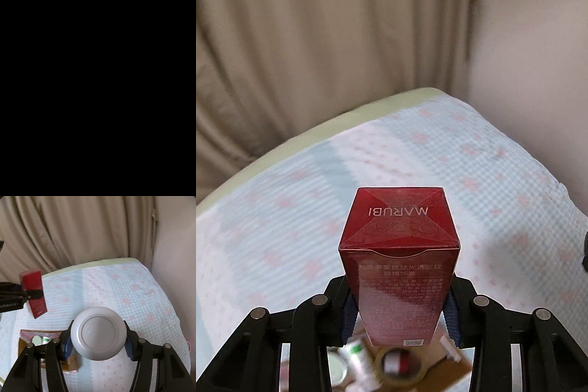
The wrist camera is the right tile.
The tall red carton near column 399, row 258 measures 4 cm across.
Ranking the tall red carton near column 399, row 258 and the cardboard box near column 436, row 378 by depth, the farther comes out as the cardboard box.
